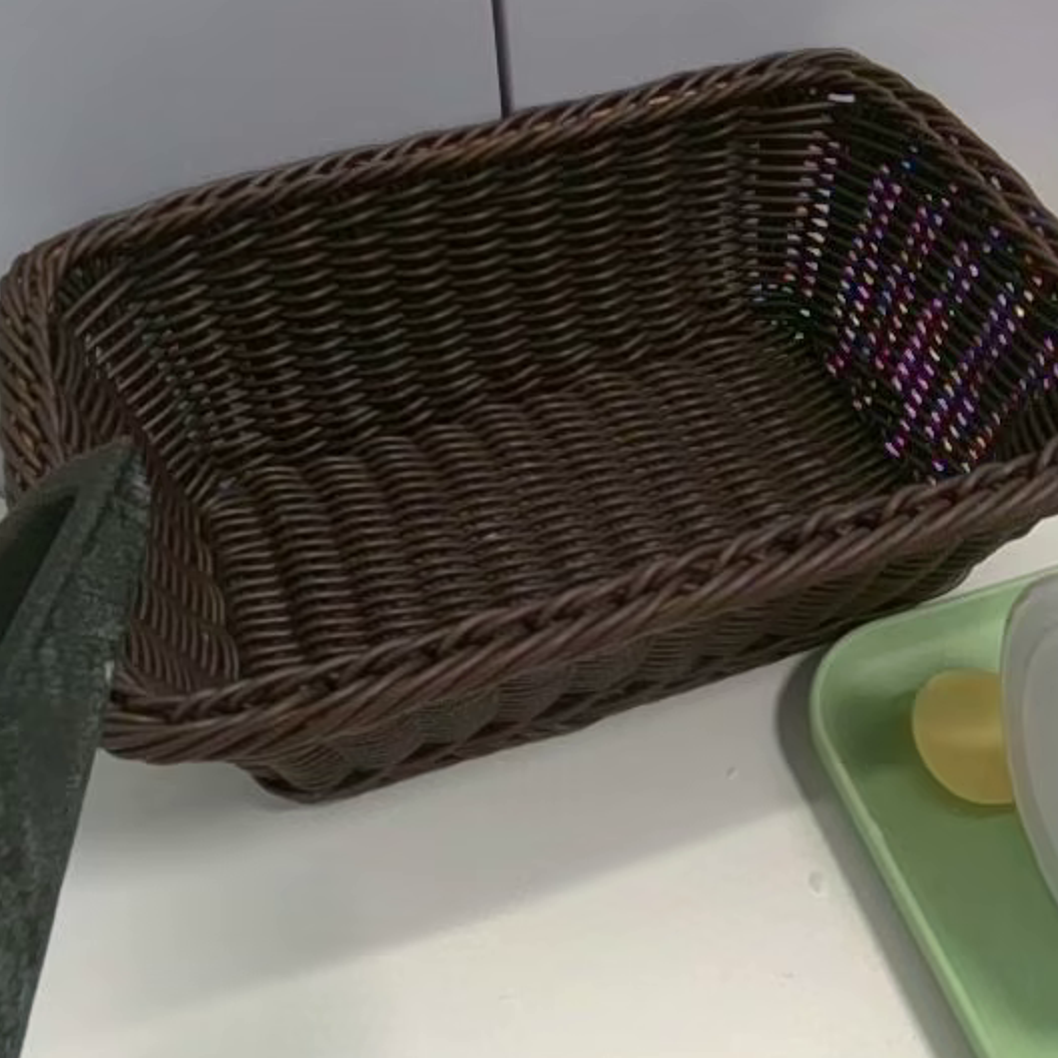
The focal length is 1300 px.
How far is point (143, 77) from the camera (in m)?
0.38
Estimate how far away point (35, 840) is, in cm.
9.2
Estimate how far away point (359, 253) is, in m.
0.42
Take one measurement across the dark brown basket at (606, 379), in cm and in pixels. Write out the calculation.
Real size ≈ 18.9 cm
Edges: (501, 120), (668, 691)
Size in the image = √((668 − 501)² + (691 − 120)²) = 595 px
